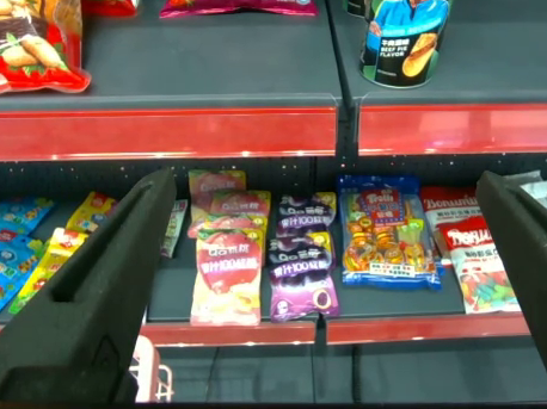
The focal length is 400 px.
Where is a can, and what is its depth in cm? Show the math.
Pixel: (410, 8)
Endpoints: (369, 27), (442, 35)
Apparent size = sqrt((442 - 369)^2 + (35 - 27)^2) = 73 px
Actual size ≈ 5.6 cm
Distance = focal length * actual size / apparent size = 400 * 5.6 / 73 = 30.7 cm
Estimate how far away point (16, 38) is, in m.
0.317
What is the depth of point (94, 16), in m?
0.435
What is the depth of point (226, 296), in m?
0.643
